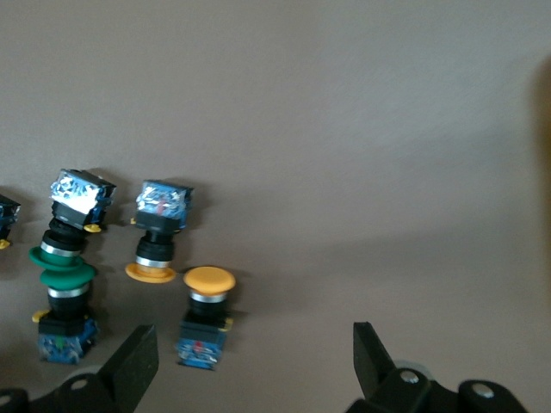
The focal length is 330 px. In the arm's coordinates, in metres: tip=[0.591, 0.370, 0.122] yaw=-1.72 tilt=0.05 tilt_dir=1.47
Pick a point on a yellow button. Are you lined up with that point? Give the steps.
Yellow button: at (207, 280)
Going straight down, the gripper lands at: (271, 260)
Offset right in the picture ≈ -0.050 m
Offset up in the picture ≈ -0.010 m
Picture right, in the arm's axes = (cos(yaw), sin(yaw)) = (cos(-1.72), sin(-1.72)) = (-0.149, -0.989)
Picture up, in the arm's axes = (-sin(yaw), cos(yaw)) = (0.989, -0.149)
Move = offset right · picture right + offset up · picture up = -0.050 · (-0.149, -0.989) + (-0.010) · (0.989, -0.149) = (-0.002, 0.051) m
New position = tip + move = (0.591, 0.370) + (-0.002, 0.051) = (0.589, 0.421) m
Length of the move = √((-0.002)² + 0.051²) = 0.051 m
Lined up (within 0.02 m)? 0.051 ≥ 0.02, so no
